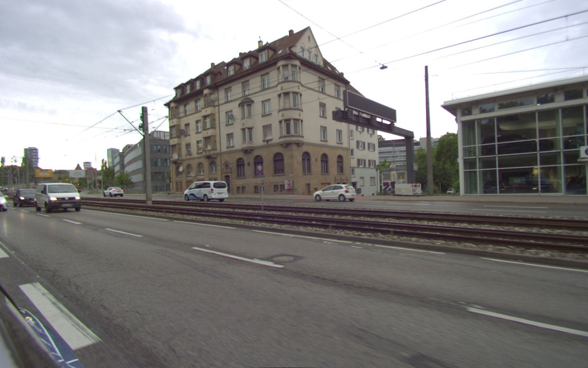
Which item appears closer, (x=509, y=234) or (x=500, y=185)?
(x=509, y=234)

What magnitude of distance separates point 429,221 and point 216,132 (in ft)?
129

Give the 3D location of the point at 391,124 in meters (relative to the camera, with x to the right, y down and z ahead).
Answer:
(7.82, -4.30, 23.40)

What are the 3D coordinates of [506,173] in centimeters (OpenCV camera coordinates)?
(1695, -71, 2382)

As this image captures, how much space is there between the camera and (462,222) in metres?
10.8

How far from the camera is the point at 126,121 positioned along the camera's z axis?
23.5 meters

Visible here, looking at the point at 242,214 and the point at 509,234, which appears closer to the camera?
the point at 509,234

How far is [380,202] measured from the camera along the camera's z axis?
79.3ft

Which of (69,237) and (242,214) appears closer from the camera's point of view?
(69,237)

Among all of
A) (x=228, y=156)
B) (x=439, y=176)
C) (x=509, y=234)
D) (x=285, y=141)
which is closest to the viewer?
(x=509, y=234)

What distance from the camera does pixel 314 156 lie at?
39.9m

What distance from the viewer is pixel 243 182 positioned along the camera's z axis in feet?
138

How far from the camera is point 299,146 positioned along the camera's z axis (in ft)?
121

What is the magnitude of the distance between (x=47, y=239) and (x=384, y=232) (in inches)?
403

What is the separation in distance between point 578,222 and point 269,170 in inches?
1248

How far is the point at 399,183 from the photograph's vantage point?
96.2 ft

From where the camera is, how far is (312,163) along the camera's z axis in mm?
39552

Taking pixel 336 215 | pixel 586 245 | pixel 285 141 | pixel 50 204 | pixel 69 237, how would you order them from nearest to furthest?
pixel 586 245
pixel 69 237
pixel 336 215
pixel 50 204
pixel 285 141

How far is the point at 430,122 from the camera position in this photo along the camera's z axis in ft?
87.7

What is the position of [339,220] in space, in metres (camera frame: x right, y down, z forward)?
(1.84, 1.34, 11.14)

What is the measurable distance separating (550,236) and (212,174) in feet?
144

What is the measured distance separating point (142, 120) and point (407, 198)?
2276cm

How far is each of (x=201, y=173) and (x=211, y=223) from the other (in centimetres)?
3847
